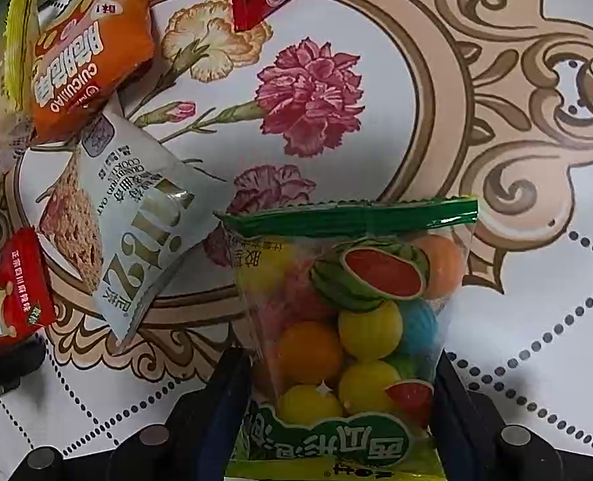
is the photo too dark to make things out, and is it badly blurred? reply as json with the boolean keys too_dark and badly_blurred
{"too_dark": false, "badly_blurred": false}
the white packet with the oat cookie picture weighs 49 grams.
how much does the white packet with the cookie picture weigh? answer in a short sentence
it weighs 49 grams.
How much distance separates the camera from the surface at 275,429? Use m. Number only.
0.098
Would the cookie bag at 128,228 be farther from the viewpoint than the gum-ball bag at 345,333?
Yes
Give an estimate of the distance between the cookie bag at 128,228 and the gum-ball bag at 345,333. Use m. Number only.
0.101
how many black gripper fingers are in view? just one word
two
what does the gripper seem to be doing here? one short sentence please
it seems to be picking up or putting down a clear bag of colorful round candies.
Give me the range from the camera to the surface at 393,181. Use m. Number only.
0.140
